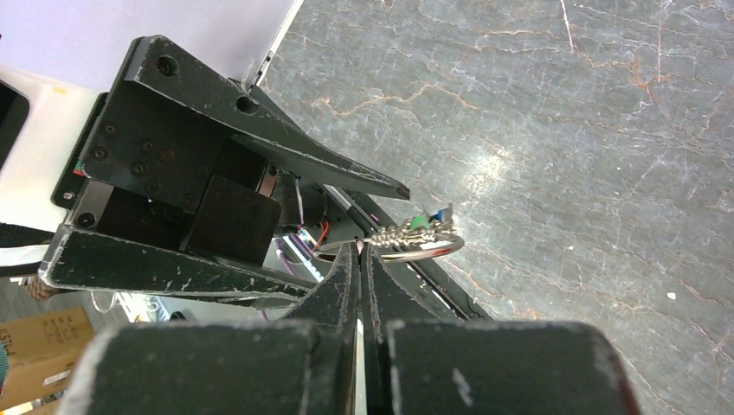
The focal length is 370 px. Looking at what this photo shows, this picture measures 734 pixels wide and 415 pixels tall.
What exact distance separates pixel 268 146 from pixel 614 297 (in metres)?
0.402

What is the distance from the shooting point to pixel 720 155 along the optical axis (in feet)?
1.151

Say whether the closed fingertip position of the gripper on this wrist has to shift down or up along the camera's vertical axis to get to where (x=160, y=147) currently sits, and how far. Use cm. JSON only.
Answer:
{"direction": "up", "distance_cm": 4.3}

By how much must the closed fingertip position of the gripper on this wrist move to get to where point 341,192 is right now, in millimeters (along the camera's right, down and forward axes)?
(-35, -42, 420)

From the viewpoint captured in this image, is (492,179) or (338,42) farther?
(338,42)

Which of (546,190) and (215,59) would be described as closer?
(546,190)

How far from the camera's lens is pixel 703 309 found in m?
0.356

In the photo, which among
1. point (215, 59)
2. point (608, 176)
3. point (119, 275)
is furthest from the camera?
point (215, 59)

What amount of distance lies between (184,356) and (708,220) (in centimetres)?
47.2

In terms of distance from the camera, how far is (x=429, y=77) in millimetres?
497

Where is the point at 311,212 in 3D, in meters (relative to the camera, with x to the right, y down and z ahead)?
(-0.078, 0.006, 0.534)

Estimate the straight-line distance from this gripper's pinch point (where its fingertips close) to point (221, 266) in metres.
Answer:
0.058

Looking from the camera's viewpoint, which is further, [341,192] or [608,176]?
[341,192]

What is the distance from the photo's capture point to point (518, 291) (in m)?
0.440

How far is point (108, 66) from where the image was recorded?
53.7 centimetres

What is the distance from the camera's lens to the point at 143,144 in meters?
0.149

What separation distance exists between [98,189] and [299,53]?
20.71 inches

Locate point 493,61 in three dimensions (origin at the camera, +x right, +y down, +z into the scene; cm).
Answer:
(15.7, -18.0, 45.5)

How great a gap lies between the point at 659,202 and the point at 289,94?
523 mm

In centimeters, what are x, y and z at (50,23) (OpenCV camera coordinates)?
(-39.3, -23.1, 46.1)

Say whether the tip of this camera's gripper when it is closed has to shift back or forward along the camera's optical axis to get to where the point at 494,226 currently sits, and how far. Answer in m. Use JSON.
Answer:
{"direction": "forward", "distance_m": 0.305}

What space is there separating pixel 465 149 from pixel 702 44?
0.245 metres

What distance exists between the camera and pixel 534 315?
0.431 metres

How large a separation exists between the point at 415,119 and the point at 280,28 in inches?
12.54

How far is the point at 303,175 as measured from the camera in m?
0.184

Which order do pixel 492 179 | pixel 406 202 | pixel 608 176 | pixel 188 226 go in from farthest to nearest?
pixel 406 202 → pixel 492 179 → pixel 608 176 → pixel 188 226

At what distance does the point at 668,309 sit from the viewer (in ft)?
1.212
